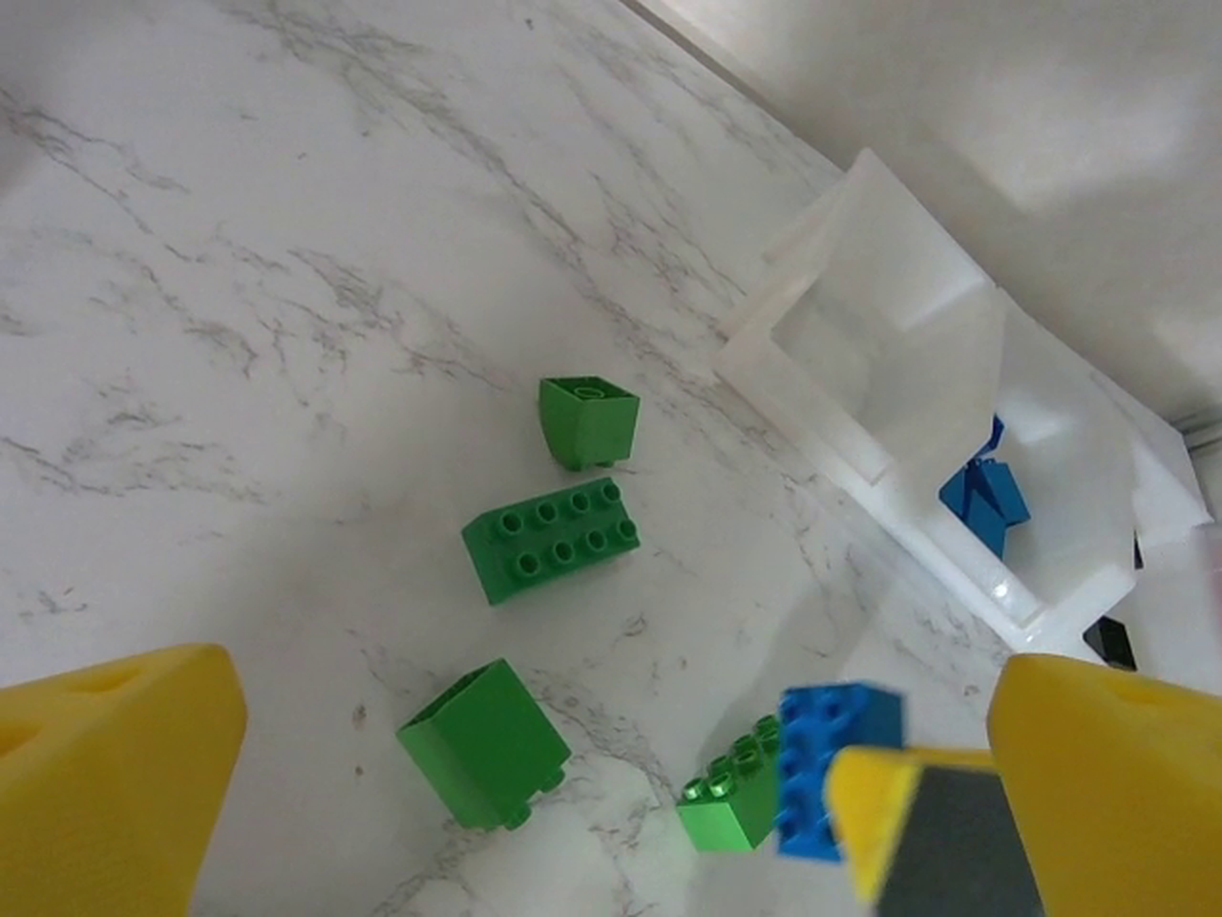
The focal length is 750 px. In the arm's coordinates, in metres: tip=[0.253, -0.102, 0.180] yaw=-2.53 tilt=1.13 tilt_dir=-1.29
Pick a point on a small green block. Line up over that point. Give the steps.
Small green block: pixel (485, 746)
Spot straight below the gripper: (293, 787)
Gap right in the picture ≈ 0.046 m
Gap up in the picture ≈ 0.013 m
Picture right, in the arm's axes = (cos(yaw), sin(yaw)) = (cos(-2.53), sin(-2.53)) = (-0.819, -0.574)
Picture up, in the arm's axes = (-sin(yaw), cos(yaw)) = (0.574, -0.819)
Move = gap right * picture right + gap up * picture up = 0.046 * (-0.819, -0.574) + 0.013 * (0.574, -0.819) = (-0.030, -0.037) m
Goal = tip + move = (0.253, -0.102) + (-0.030, -0.037) = (0.223, -0.139) m
Distance to move = sqrt((-0.030)^2 + (-0.037)^2) = 0.048 m
Lined up to begin with (within 0.02 m)? 0.048 >= 0.02, so no
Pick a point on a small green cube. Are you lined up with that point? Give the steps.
Small green cube: pixel (587, 415)
Spot straight below the gripper: (293, 787)
Gap right in the picture ≈ 0.078 m
Gap up in the picture ≈ 0.143 m
Picture right, in the arm's axes = (cos(yaw), sin(yaw)) = (cos(-2.53), sin(-2.53)) = (-0.819, -0.574)
Picture up, in the arm's axes = (-sin(yaw), cos(yaw)) = (0.574, -0.819)
Move = gap right * picture right + gap up * picture up = 0.078 * (-0.819, -0.574) + 0.143 * (0.574, -0.819) = (0.018, -0.162) m
Goal = tip + move = (0.253, -0.102) + (0.018, -0.162) = (0.271, -0.264) m
Distance to move = sqrt(0.018^2 + (-0.162)^2) = 0.163 m
Lined up (within 0.02 m)? 0.163 >= 0.02, so no
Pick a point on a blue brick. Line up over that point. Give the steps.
Blue brick: pixel (825, 717)
Spot straight below the gripper: (293, 787)
Gap right in the picture ≈ 0.118 m
Gap up in the picture ≈ 0.019 m
Picture right, in the arm's axes = (cos(yaw), sin(yaw)) = (cos(-2.53), sin(-2.53)) = (-0.819, -0.574)
Picture up, in the arm's axes = (-sin(yaw), cos(yaw)) = (0.574, -0.819)
Move = gap right * picture right + gap up * picture up = 0.118 * (-0.819, -0.574) + 0.019 * (0.574, -0.819) = (-0.086, -0.083) m
Goal = tip + move = (0.253, -0.102) + (-0.086, -0.083) = (0.167, -0.185) m
Distance to move = sqrt((-0.086)^2 + (-0.083)^2) = 0.120 m
Lined up to begin with (within 0.02 m)? 0.120 >= 0.02, so no
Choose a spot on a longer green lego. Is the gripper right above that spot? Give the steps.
Longer green lego: pixel (728, 807)
Spot straight below the gripper: (293, 787)
Gap right in the picture ≈ 0.141 m
Gap up in the picture ≈ 0.000 m
Picture right, in the arm's axes = (cos(yaw), sin(yaw)) = (cos(-2.53), sin(-2.53)) = (-0.819, -0.574)
Picture up, in the arm's axes = (-sin(yaw), cos(yaw)) = (0.574, -0.819)
Move = gap right * picture right + gap up * picture up = 0.141 * (-0.819, -0.574) + 0.000 * (0.574, -0.819) = (-0.115, -0.081) m
Goal = tip + move = (0.253, -0.102) + (-0.115, -0.081) = (0.138, -0.183) m
Distance to move = sqrt((-0.115)^2 + (-0.081)^2) = 0.141 m
Lined up (within 0.02 m)? 0.141 >= 0.02, so no
